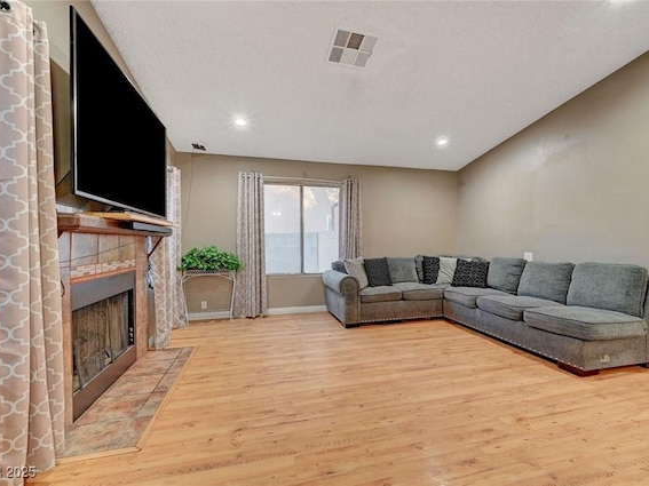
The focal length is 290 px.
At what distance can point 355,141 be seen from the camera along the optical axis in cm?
416

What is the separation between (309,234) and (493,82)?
3.19m

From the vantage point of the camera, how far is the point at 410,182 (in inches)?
205

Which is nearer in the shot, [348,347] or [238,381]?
[238,381]

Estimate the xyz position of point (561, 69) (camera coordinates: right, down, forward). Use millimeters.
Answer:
(2319, -1699, 2742)

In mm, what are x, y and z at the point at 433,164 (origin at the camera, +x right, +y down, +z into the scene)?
(1933, -1395, 5070)

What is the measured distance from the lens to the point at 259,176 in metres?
4.52

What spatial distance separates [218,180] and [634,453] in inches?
194

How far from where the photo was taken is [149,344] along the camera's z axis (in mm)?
3145

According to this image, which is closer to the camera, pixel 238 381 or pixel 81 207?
pixel 81 207

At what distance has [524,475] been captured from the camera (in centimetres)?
133

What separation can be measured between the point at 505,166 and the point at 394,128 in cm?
188

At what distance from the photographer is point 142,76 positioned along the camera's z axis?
2.76 metres

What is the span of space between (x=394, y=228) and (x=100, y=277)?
414cm

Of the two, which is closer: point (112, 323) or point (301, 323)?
point (112, 323)

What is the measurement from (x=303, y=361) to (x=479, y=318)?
2185mm

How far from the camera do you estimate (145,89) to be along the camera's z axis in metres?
2.97

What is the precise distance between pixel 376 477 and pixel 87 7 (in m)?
3.30

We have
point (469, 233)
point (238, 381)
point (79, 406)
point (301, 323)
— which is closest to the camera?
point (79, 406)

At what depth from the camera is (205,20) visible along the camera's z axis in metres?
2.19

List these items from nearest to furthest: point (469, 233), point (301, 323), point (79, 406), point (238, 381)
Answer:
point (79, 406), point (238, 381), point (301, 323), point (469, 233)

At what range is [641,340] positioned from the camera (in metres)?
2.38

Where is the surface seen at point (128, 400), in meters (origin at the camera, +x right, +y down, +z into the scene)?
(-1.35, 1.10, 2.09)
